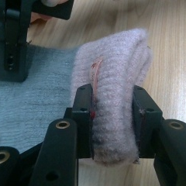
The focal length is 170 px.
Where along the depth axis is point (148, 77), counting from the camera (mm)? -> Close to 140 mm.
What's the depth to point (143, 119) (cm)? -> The camera is 7.4 cm from point (143, 119).
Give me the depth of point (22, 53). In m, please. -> The camera is 0.139 m from point (22, 53).
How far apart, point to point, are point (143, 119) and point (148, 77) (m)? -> About 0.074 m apart.
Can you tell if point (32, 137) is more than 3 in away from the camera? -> Yes
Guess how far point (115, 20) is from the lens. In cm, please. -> Point (115, 20) sits about 18.3 cm away.
